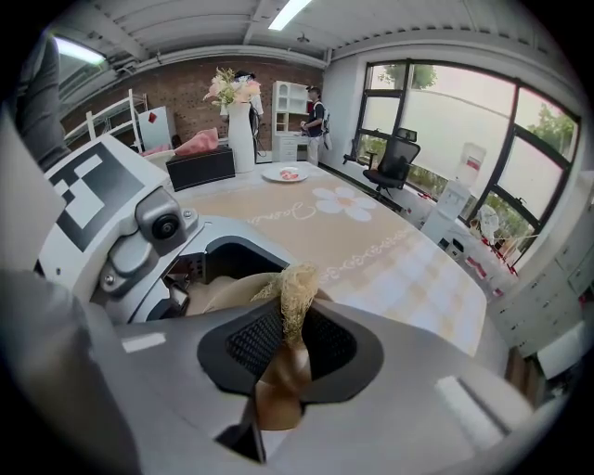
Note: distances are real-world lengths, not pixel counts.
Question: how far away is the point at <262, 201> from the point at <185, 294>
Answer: 249mm.

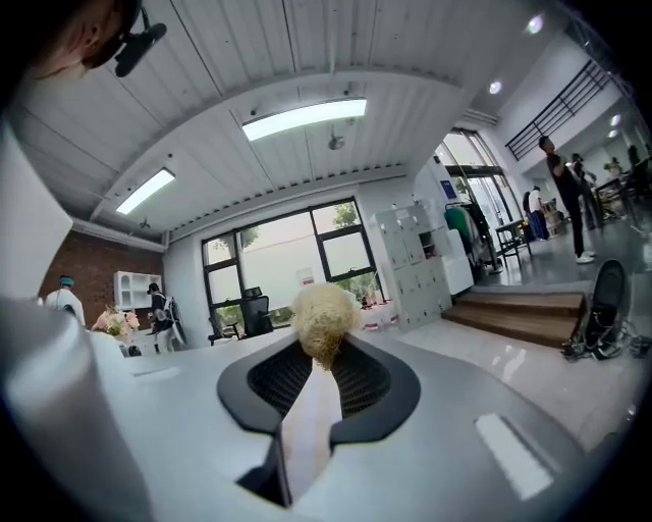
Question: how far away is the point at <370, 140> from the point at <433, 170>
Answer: 1955mm.

